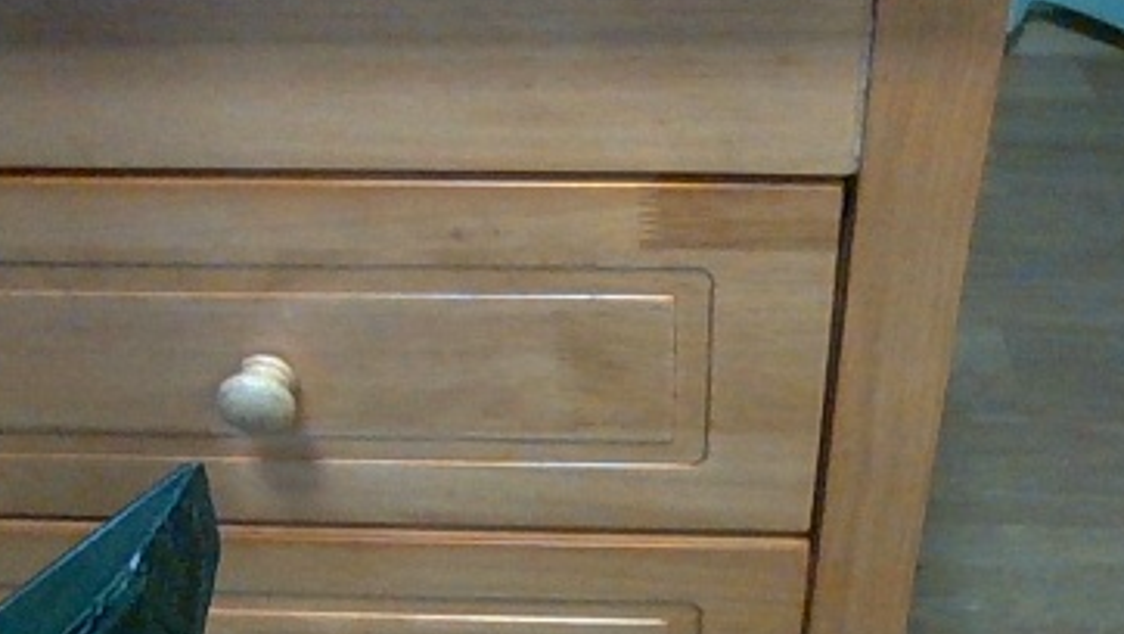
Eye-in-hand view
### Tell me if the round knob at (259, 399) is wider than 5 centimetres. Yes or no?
no

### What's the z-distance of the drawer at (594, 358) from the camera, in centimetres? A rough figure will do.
~41 centimetres

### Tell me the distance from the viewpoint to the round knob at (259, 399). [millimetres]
~406 millimetres

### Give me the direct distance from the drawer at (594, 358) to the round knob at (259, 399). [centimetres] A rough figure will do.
~11 centimetres

